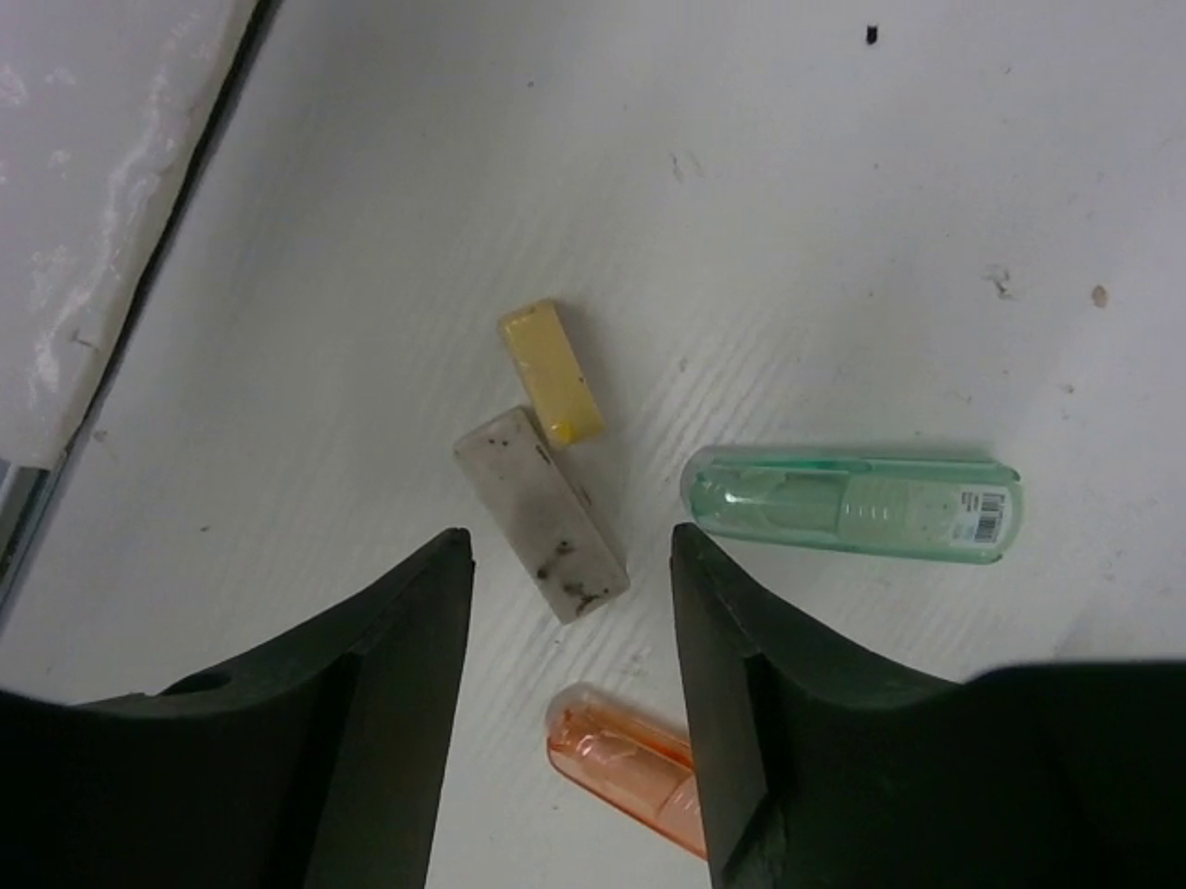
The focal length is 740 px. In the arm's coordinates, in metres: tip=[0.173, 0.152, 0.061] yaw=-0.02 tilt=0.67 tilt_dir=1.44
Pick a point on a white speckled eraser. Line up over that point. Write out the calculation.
White speckled eraser: at (504, 458)
Where the gripper would land: (564, 501)
Offset right in the image ≈ -0.014 m
Offset up in the image ≈ 0.011 m
Image right, in the arm's axes = (cos(yaw), sin(yaw)) = (cos(-0.02), sin(-0.02)) = (1.000, -0.020)
Image up, in the arm's axes = (-sin(yaw), cos(yaw)) = (0.020, 1.000)
Move = offset right × image right + offset up × image up = -0.014 × (1.000, -0.020) + 0.011 × (0.020, 1.000) = (-0.014, 0.011) m
Goal = tip + move = (0.173, 0.152) + (-0.014, 0.011) = (0.159, 0.163) m
Distance to move = √((-0.014)² + 0.011²) = 0.018 m
Lined up before moving (within 0.02 m)? 0.018 < 0.02, so yes
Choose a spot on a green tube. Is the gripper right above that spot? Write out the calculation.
Green tube: at (940, 510)
Where the gripper would land: (564, 501)
Offset right in the image ≈ 0.094 m
Offset up in the image ≈ -0.005 m
Image right, in the arm's axes = (cos(yaw), sin(yaw)) = (cos(-0.02), sin(-0.02)) = (1.000, -0.020)
Image up, in the arm's axes = (-sin(yaw), cos(yaw)) = (0.020, 1.000)
Move = offset right × image right + offset up × image up = 0.094 × (1.000, -0.020) + (-0.005) × (0.020, 1.000) = (0.094, -0.007) m
Goal = tip + move = (0.173, 0.152) + (0.094, -0.007) = (0.267, 0.145) m
Distance to move = √(0.094² + (-0.007)²) = 0.094 m
Lined up (within 0.02 m)? 0.094 ≥ 0.02, so no
